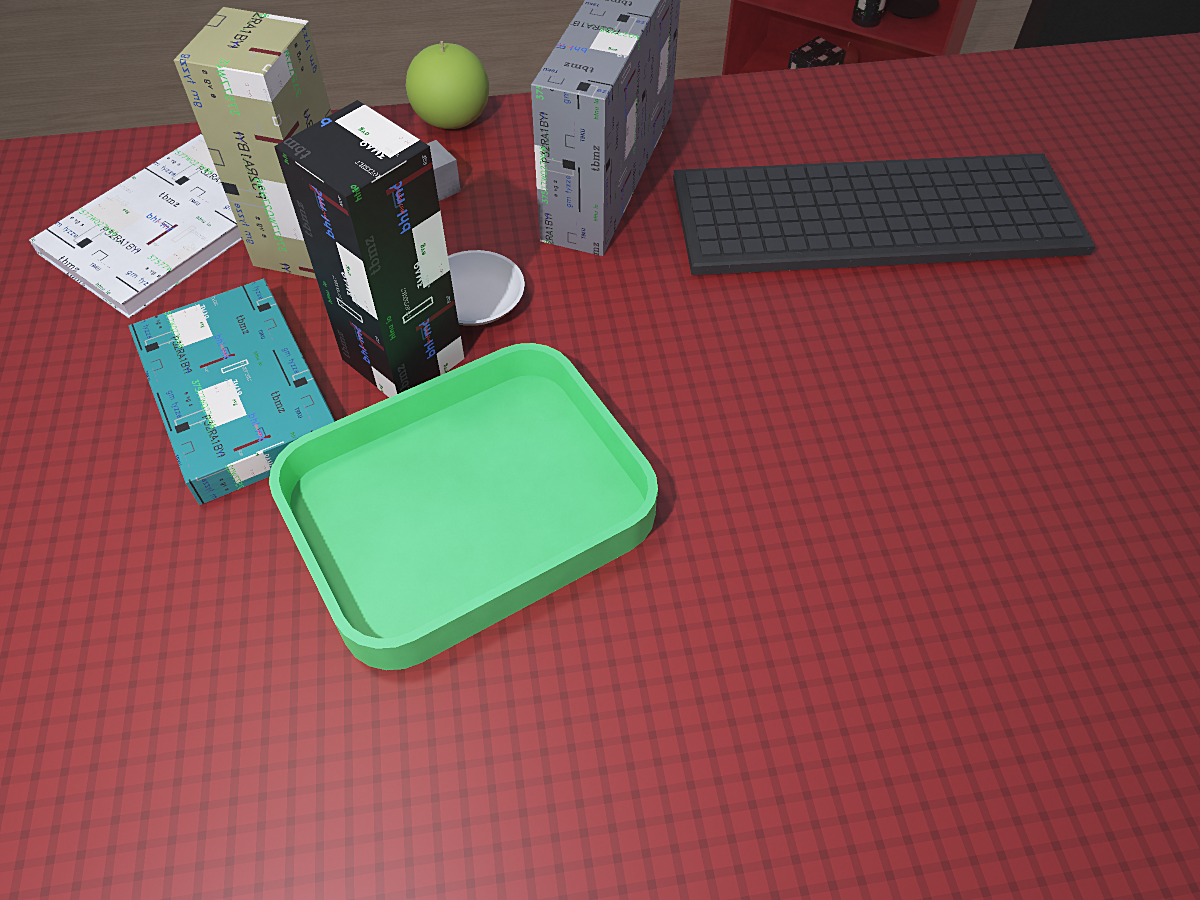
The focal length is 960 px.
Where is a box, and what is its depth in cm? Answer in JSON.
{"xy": [601, 116], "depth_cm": 73.2}
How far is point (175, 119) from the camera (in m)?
2.430
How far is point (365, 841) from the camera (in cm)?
55.9
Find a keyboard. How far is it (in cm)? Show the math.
Position in the image: (876, 214)
Opposite edges: (681, 222), (1071, 203)
Size in pixels = √((1071 - 681)² + (222 - 203)²) = 390 px
Physical size ≈ 35.6 cm
Distance = focal length × physical size / size in pixels = 960 × 35.6 / 390 = 87.6 cm
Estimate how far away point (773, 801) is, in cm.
57.4
